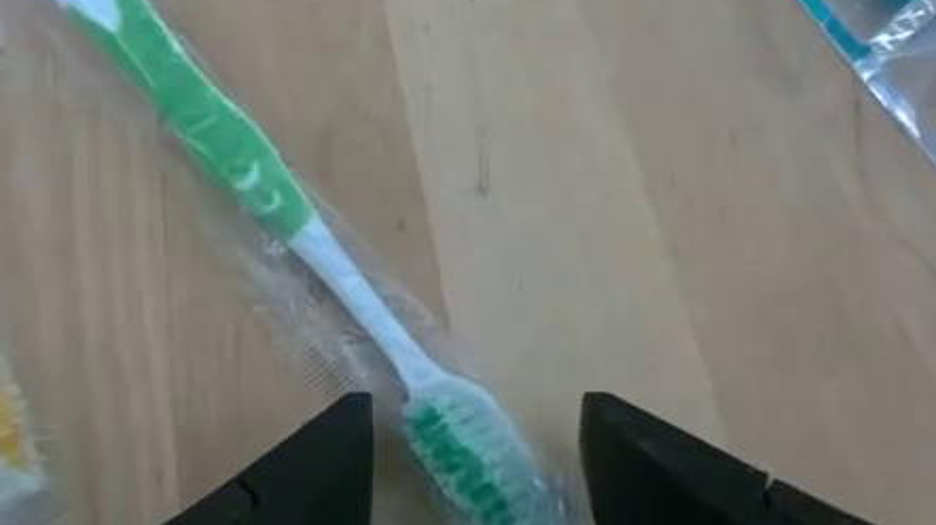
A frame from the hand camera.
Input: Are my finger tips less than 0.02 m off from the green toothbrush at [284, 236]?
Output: no
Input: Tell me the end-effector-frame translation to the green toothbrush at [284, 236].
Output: 0.032 m left; 0.025 m up; 0.020 m forward
